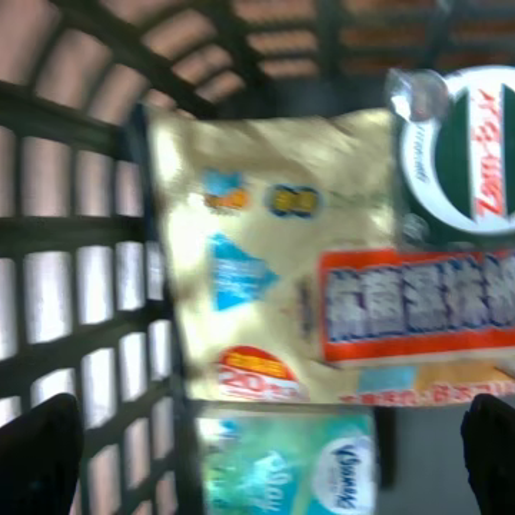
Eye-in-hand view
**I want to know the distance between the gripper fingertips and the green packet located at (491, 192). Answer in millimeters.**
It measures 117 mm.

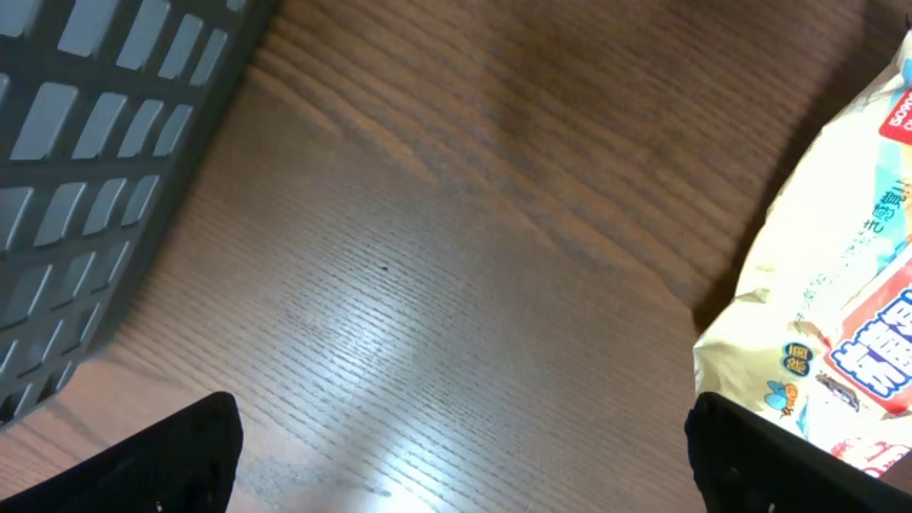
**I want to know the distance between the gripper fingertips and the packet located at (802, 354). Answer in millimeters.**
It measures 213 mm.

